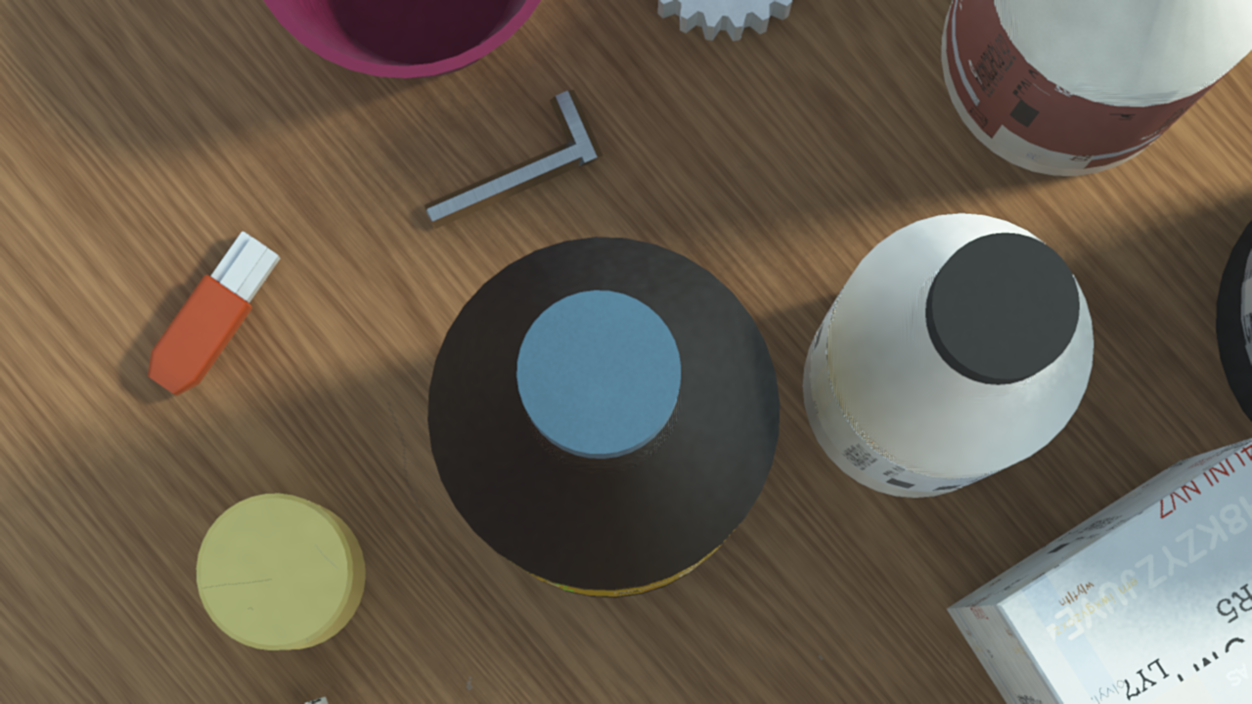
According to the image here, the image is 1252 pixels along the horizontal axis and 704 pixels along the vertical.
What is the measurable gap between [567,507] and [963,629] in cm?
23.2

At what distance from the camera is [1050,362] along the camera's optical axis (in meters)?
0.712

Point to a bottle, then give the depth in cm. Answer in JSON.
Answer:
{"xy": [948, 356], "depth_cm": 71.8}

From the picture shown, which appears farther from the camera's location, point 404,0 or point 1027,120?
point 404,0

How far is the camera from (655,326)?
0.642 m

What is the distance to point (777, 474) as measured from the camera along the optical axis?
0.941m

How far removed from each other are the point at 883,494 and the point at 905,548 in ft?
0.051

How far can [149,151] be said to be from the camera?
94.8cm

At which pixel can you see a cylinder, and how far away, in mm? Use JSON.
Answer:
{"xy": [280, 572], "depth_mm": 895}

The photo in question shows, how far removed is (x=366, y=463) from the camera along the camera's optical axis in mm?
942

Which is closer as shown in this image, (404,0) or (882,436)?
(882,436)

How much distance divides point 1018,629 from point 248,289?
24.4cm

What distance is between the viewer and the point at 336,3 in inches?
37.30

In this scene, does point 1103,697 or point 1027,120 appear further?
point 1027,120

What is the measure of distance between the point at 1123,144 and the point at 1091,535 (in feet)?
0.350

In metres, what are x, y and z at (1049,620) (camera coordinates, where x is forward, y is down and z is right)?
(0.808, 0.062, 0.097)

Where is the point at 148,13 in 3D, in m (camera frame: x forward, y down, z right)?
(0.951, -0.092, -0.129)

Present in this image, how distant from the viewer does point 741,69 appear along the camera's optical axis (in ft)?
3.117

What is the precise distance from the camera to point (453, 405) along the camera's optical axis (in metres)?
0.742
